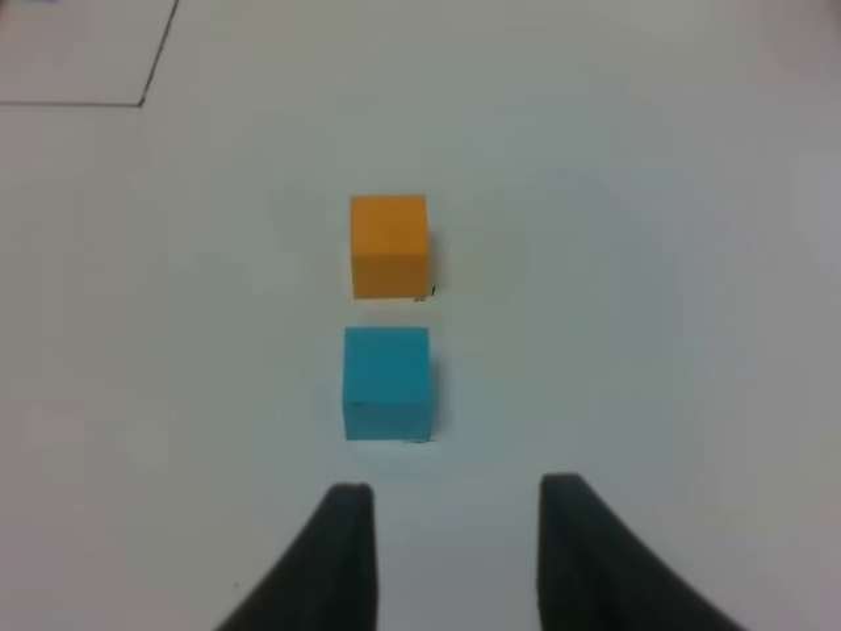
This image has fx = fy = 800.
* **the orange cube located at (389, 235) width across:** 1.6 inches
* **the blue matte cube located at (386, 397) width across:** 1.6 inches
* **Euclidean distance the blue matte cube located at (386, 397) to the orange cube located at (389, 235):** 3.7 inches
